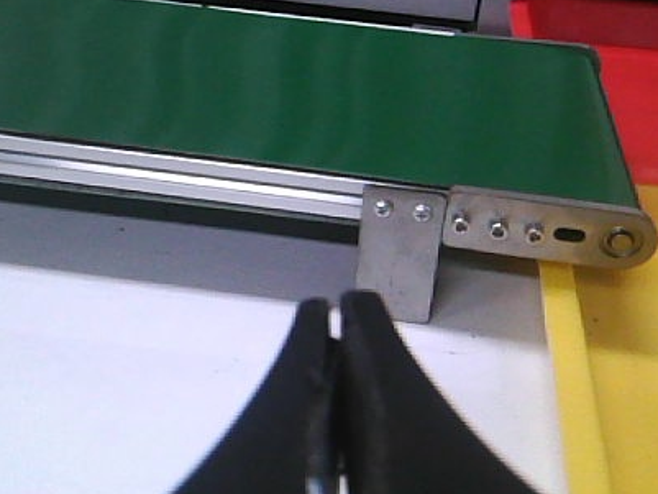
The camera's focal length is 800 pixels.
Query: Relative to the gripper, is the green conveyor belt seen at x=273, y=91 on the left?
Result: Yep.
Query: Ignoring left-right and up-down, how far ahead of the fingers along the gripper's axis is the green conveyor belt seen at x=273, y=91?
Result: Roughly 10.4 in ahead of the tips.
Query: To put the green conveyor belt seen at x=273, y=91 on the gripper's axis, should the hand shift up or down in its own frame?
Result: Go down.
